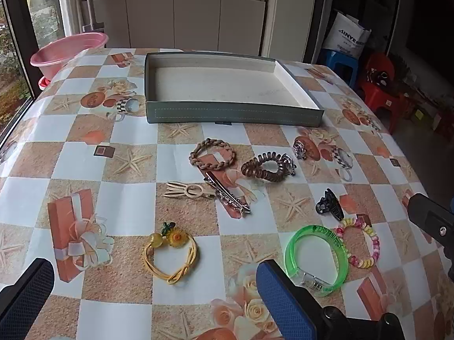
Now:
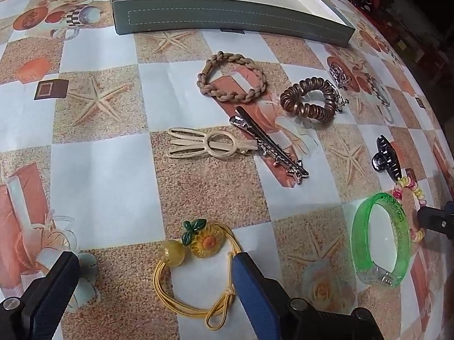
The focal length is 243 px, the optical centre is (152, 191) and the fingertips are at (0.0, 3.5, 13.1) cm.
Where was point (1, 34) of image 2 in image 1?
[72, 106]
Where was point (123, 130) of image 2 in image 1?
[141, 180]
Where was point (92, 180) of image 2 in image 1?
[120, 202]
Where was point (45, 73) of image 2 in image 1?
[101, 141]
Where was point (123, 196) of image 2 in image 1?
[135, 212]
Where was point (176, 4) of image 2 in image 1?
[185, 106]
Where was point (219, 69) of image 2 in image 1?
[206, 149]
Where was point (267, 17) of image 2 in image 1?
[250, 112]
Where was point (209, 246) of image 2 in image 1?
[176, 239]
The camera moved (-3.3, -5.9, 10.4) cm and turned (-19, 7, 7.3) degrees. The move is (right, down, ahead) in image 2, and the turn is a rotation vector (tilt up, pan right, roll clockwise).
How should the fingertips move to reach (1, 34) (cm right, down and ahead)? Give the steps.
In image 1: (72, 106)
Lens distortion: too large to triangulate
Estimated depth ≈ 18.3 cm
Right of the camera ≈ -16.4 cm
Down from the camera ≈ -17.0 cm
From the fingertips = (right, down, depth) - fingertips = (-16.4, -17.0, 18.3) - (0.0, 3.5, 13.1) = (-16.4, -20.5, 5.2) cm
Is that point where the fingertips would close? no
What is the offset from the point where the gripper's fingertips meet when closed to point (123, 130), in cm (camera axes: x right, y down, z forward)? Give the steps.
In image 1: (141, 180)
Lens distortion: small
With the camera's turn undone = (141, 180) rotated by (19, -7, -7.3) degrees = (102, 98)
Shift in y = 98 - 130 = -32 px
Pixels from centre = 98 - 191 = -93 px
Depth = (focal length * move down - pixels from centre * move ahead) / shift = (243 * (-5.9) - (-93) * 10.4) / (-32) = (-1433.7 - (-967.2)) / (-32) = -466.5 / (-32) = 14.6 cm
Right of the camera = (x - centre x) * depth / focal length = (123 - 152) * 14.6 / 243 = -1.7 cm
Down from the camera = (y - centre y) * depth / focal length = (130 - 191) * 14.6 / 243 = -3.7 cm
From the fingertips = (right, down, depth) - fingertips = (-1.7, -3.7, 14.6) - (0.0, 3.5, 13.1) = (-1.7, -7.2, 1.5) cm
Is that point where the fingertips would close? no
